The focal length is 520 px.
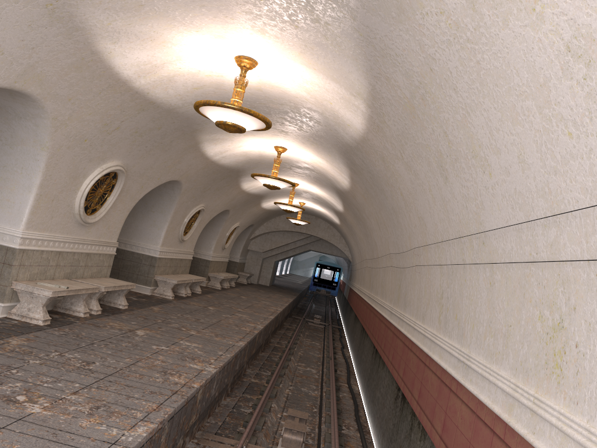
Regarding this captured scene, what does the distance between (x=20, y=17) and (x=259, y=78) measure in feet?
10.2

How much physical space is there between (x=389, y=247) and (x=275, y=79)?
14.0 ft

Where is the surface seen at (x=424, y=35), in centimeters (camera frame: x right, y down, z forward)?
(86, -128, 351)

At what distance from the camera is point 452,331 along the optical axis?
4.90 m

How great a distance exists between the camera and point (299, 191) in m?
17.9

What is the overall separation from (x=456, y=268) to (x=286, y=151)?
24.1 ft

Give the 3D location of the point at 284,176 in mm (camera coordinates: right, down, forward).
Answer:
(-403, -1397, 15197)

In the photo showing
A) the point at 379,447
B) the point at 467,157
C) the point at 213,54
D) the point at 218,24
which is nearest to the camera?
the point at 467,157

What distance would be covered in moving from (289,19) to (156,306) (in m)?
8.02

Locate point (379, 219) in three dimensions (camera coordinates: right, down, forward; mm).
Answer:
(1591, -86, 10117)

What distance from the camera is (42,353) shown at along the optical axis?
5905 mm

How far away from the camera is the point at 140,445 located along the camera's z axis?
13.5ft

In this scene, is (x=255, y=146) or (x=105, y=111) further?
(x=255, y=146)

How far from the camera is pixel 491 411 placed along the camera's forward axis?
3510 millimetres

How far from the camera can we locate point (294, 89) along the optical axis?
23.5 ft

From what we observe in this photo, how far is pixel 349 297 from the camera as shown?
24.5m

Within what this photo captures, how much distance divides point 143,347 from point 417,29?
570 cm

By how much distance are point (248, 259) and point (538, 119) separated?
25103mm

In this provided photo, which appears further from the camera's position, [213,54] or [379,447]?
[379,447]

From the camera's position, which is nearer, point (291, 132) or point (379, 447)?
point (379, 447)

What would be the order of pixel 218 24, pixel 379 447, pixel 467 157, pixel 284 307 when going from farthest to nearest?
1. pixel 284 307
2. pixel 379 447
3. pixel 218 24
4. pixel 467 157

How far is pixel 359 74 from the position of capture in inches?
206

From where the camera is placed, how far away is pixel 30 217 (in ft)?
24.1
